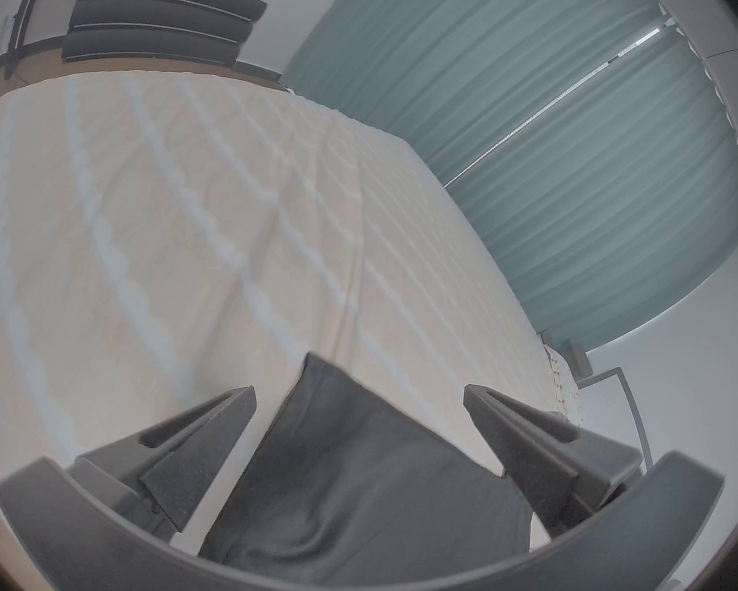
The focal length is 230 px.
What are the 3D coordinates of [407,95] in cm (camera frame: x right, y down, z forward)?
(26.8, -129.3, 114.8)

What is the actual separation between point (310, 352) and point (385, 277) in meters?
0.155

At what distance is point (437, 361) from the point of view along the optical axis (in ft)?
0.970

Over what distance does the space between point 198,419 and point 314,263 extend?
0.173 meters

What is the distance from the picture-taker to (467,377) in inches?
13.28

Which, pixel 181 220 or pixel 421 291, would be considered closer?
pixel 181 220

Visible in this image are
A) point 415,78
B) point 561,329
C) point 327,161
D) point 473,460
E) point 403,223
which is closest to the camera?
point 473,460

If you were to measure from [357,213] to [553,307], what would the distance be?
5.814 feet

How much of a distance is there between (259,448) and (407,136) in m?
1.659

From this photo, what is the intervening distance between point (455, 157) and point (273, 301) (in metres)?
1.491

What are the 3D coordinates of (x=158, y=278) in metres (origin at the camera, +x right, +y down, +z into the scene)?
(-0.136, -0.009, 0.112)

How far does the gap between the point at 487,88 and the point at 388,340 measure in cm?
159.4

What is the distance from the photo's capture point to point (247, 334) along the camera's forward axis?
14.4 cm

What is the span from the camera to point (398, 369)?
0.237m

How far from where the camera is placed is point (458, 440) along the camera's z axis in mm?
257

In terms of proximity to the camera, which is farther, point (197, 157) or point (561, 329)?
point (561, 329)

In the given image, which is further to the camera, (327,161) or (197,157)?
(327,161)

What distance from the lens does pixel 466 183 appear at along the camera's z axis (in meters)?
1.267

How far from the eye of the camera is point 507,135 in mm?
1030

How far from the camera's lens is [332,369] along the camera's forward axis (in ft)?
0.564

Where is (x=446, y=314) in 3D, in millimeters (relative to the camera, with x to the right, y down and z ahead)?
(130, 33, 374)

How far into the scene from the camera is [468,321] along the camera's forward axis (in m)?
0.438

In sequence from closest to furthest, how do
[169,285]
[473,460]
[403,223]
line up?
1. [169,285]
2. [473,460]
3. [403,223]
